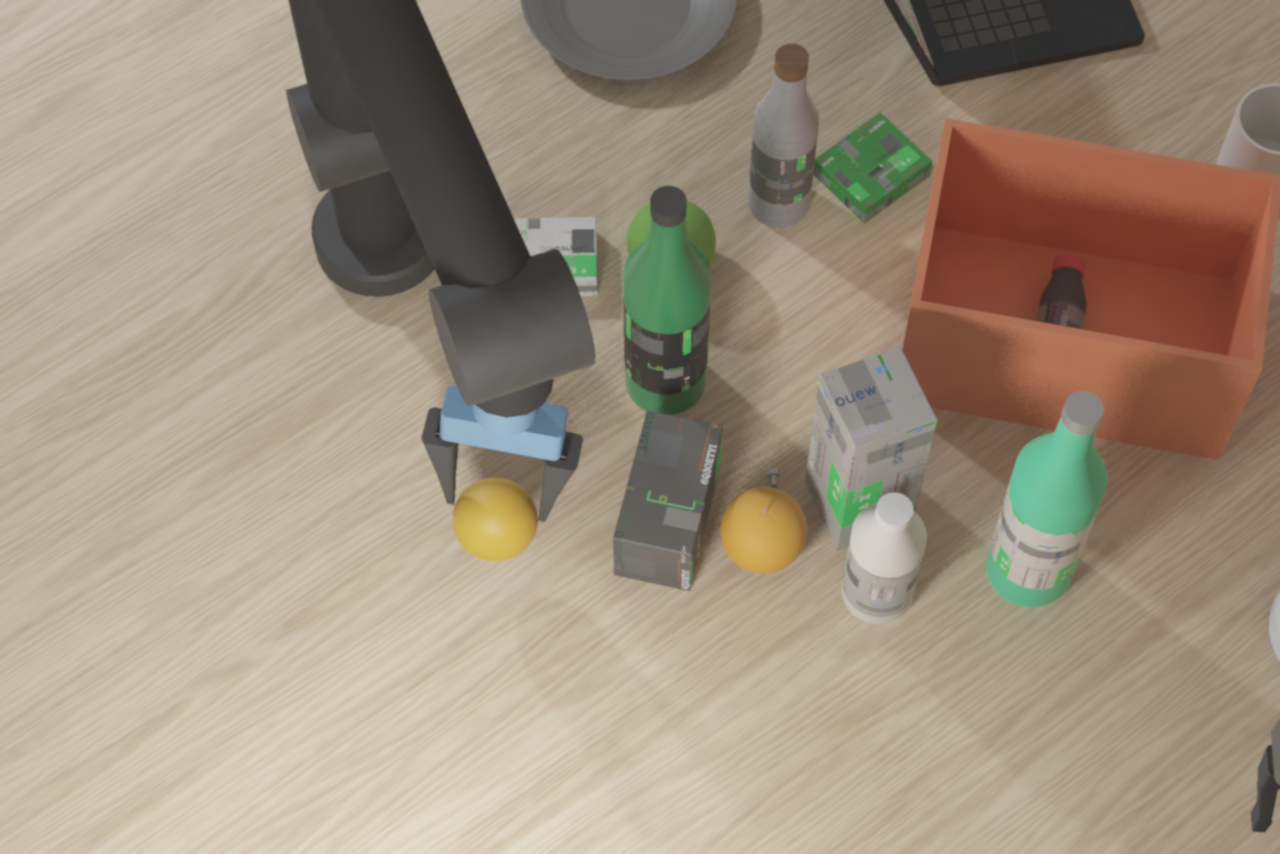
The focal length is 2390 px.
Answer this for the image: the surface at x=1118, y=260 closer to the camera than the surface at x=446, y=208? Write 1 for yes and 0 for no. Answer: 0
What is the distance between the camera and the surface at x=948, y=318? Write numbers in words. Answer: Two hundred six centimetres
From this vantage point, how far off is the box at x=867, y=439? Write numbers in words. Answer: One hundred ninety-six centimetres
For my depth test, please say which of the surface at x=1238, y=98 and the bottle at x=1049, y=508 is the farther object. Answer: The surface at x=1238, y=98
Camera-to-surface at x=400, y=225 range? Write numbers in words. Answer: Two hundred twenty-one centimetres
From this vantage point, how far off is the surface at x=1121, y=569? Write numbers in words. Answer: Two hundred twelve centimetres
